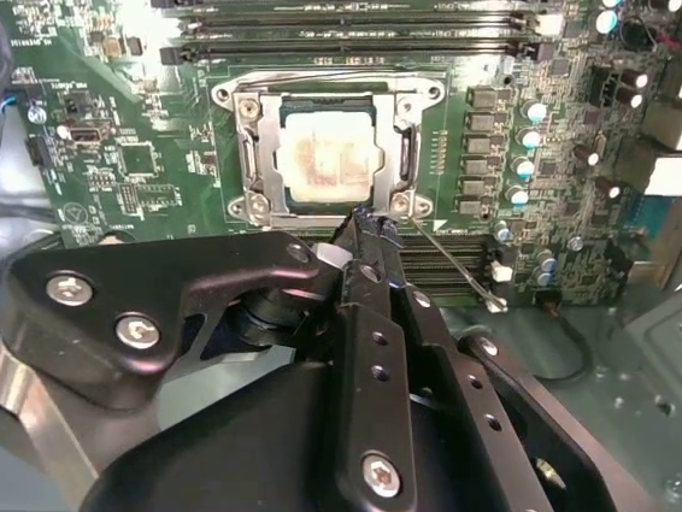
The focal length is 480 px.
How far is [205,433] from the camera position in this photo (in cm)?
6.3

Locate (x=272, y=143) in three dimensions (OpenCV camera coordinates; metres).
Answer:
(-0.031, -0.051, 0.218)

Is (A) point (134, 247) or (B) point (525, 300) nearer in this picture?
(A) point (134, 247)

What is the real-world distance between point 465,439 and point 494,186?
0.583 feet

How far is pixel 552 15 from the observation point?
182mm

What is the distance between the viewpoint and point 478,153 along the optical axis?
226 millimetres

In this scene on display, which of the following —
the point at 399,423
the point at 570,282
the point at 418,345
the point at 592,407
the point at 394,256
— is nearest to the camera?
the point at 399,423

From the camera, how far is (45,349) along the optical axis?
64 mm

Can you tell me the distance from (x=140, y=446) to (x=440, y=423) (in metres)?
0.052

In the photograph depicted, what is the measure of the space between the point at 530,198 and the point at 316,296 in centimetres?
16.7

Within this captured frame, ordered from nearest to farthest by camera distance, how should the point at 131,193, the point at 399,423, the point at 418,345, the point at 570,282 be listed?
the point at 399,423, the point at 418,345, the point at 131,193, the point at 570,282

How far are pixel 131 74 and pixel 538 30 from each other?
0.555 ft

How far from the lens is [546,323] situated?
26.2cm

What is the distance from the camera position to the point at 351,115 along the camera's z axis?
21.0 centimetres

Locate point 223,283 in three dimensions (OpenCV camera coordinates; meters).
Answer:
(-0.022, 0.005, 0.091)

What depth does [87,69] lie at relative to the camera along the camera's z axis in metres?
0.208

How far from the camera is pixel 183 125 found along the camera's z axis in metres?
0.221

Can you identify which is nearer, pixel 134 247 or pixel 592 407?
pixel 134 247

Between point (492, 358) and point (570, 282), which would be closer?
point (492, 358)

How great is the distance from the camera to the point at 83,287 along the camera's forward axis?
0.232ft

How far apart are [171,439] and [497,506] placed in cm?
4.5

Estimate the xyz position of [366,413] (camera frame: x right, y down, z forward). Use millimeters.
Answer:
(4, 23, 71)

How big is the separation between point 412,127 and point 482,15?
0.052 meters
